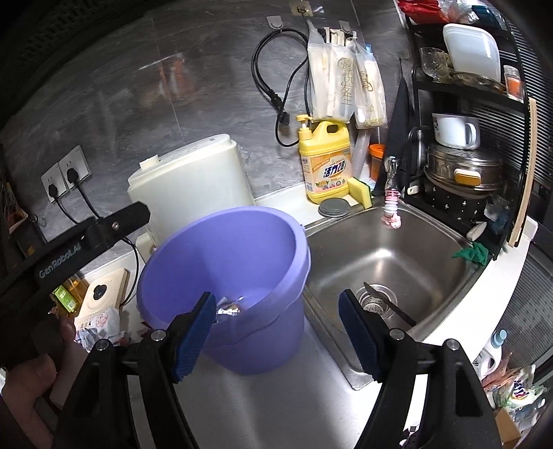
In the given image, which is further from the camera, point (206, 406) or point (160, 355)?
point (206, 406)

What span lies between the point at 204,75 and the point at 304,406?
25.48 inches

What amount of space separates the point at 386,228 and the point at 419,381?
43.2 cm

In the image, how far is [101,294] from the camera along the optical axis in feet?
1.340

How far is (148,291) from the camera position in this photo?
0.203 meters

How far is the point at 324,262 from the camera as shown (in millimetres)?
533

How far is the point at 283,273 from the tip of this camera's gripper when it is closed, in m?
0.168

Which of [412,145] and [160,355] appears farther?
[412,145]

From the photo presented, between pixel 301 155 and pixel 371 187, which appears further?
pixel 371 187

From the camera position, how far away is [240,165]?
32.2 centimetres

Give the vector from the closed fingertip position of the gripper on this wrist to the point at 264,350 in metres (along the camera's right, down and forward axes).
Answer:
(-0.013, 0.084, 0.074)

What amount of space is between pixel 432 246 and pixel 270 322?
0.478 m

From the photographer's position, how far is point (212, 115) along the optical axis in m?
0.430

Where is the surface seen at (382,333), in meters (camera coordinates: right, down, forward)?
(0.044, 0.040, 0.074)

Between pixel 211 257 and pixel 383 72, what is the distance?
65.4cm

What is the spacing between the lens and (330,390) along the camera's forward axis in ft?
0.695

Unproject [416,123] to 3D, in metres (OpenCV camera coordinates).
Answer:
(0.383, -0.309, 0.424)

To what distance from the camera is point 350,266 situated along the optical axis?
56.2cm

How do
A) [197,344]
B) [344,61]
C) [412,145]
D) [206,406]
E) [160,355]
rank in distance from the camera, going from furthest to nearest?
1. [412,145]
2. [344,61]
3. [206,406]
4. [197,344]
5. [160,355]

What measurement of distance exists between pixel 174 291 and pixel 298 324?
6.63 inches

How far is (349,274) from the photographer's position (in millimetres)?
555

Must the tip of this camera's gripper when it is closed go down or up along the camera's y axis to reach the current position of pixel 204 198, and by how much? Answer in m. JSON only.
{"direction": "up", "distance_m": 0.093}

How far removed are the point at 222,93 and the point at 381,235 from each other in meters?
0.562

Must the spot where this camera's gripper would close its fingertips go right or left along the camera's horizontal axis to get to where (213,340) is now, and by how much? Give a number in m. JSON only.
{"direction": "left", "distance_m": 0.048}

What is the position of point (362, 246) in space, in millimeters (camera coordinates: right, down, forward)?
(241, 25, 561)

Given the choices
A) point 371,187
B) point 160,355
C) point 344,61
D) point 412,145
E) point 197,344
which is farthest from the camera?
point 371,187

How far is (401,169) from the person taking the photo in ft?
1.535
